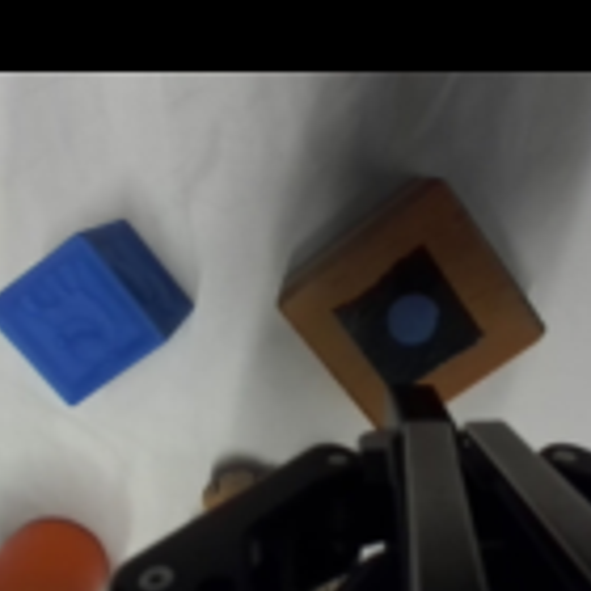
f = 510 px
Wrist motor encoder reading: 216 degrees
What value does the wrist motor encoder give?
216 degrees

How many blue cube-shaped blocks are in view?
There is one blue cube-shaped block.

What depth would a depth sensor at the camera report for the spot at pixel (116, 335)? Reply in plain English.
Its depth is about 22.1cm.

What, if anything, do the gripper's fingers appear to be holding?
Nothing clearly visible

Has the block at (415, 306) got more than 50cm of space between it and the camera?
No

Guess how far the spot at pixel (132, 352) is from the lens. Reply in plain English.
It's 22.1cm away.

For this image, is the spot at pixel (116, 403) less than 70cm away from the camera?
Yes

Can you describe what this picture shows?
A dark robot gripper is seen over a pale surface with a blue block, a brown square object with a dark centre and blue dot, and a rounded orange-red object partly in view.

